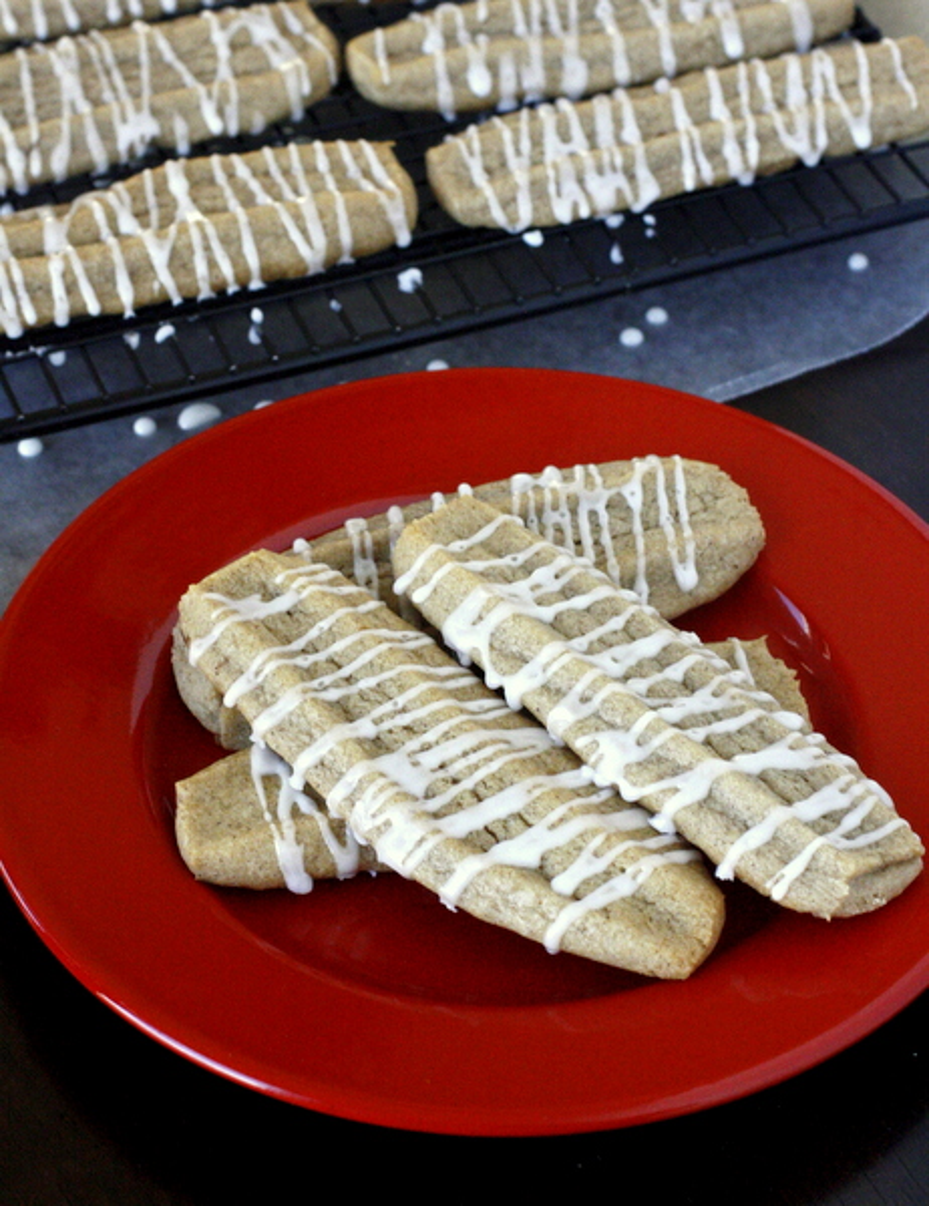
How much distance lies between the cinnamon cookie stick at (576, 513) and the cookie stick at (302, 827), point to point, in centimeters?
12.3
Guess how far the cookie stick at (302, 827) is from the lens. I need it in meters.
0.526
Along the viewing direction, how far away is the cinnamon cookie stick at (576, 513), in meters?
0.595
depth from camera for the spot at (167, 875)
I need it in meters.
0.521
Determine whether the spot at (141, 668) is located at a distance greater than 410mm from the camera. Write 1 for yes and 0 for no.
1
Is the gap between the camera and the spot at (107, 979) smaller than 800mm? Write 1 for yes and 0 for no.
1
